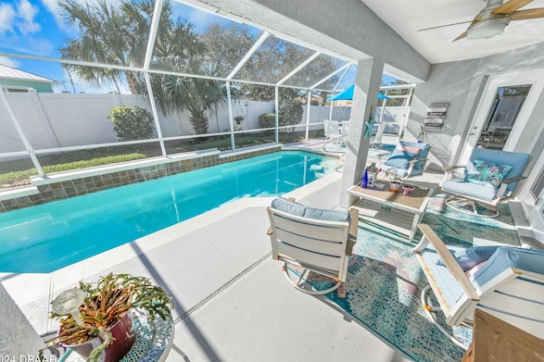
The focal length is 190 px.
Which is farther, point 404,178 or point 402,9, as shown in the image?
point 404,178

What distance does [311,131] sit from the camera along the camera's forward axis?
11.1 m

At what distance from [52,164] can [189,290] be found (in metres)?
6.58

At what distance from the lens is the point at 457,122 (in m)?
4.52

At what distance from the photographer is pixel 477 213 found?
306 cm

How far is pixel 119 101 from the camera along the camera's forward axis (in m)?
6.93

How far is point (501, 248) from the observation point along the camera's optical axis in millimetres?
1070

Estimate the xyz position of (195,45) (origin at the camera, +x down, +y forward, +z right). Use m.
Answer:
(-3.07, 4.37, -1.73)

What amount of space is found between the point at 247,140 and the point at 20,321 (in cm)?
801

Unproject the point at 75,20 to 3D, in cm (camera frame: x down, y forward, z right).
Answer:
(-297, 364, -363)

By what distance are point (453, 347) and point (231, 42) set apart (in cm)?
564

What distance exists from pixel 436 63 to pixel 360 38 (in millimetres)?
4074

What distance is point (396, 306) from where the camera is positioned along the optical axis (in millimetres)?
1625

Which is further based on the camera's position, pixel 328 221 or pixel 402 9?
pixel 402 9

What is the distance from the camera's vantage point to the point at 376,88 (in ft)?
8.86

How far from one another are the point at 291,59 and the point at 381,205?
14.3ft

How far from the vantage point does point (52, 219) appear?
3801 mm

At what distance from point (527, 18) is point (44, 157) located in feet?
33.4

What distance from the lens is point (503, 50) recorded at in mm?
3529

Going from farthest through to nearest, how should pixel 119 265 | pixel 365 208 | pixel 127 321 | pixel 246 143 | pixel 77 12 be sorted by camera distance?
1. pixel 246 143
2. pixel 77 12
3. pixel 365 208
4. pixel 119 265
5. pixel 127 321

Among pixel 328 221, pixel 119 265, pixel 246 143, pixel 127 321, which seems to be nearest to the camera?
pixel 127 321

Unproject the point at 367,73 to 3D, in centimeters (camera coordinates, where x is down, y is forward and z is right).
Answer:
(-143, 248, 127)

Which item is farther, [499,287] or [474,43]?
[474,43]
